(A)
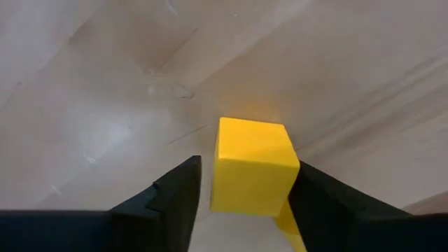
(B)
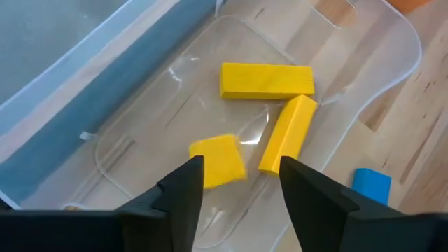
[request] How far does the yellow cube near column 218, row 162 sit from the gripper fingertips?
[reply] Looks like 0.039 meters.
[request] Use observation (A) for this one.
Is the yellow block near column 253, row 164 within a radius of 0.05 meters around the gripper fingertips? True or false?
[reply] true
